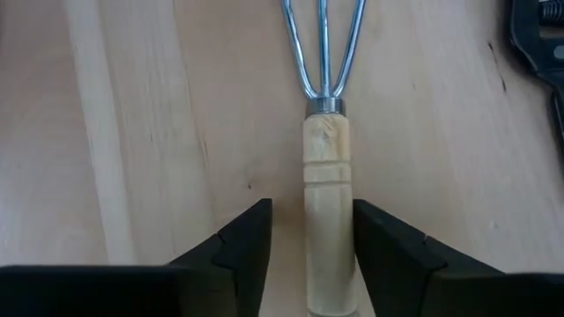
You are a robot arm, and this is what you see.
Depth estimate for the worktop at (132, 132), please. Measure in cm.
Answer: 11.0
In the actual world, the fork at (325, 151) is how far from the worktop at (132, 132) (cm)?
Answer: 7.5
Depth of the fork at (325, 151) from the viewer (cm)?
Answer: 9.5
